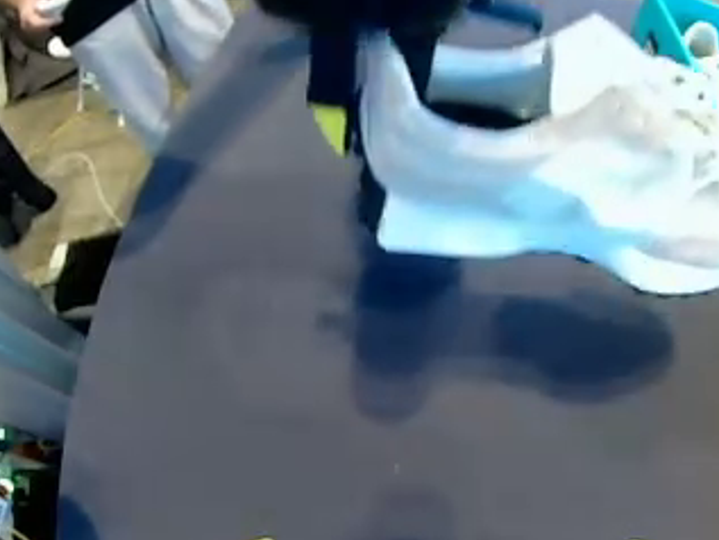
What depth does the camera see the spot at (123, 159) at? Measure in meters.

Measured from the camera, the spot at (123, 159) is 1.729 meters away.

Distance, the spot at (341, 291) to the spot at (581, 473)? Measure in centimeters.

The spot at (581, 473) lies at a distance from the spot at (341, 291) of about 28.2 centimeters.

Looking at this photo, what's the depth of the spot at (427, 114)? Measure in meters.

In camera coordinates, the spot at (427, 114) has a depth of 0.226 meters.

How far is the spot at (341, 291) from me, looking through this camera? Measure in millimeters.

The z-distance from the camera to the spot at (341, 291) is 467 millimeters.

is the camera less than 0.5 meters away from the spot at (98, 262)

No

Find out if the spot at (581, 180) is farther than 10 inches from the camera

No

